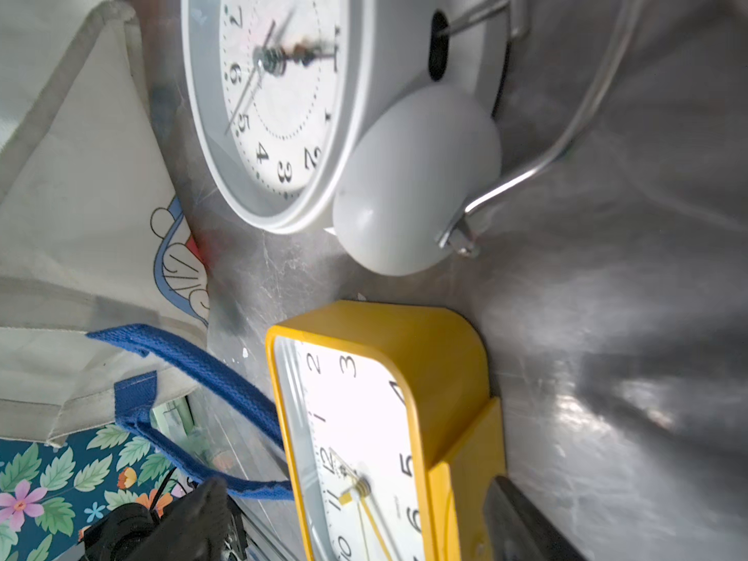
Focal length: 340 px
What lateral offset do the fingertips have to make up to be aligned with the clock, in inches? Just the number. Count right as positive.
+0.2
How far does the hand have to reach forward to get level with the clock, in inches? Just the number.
1.5
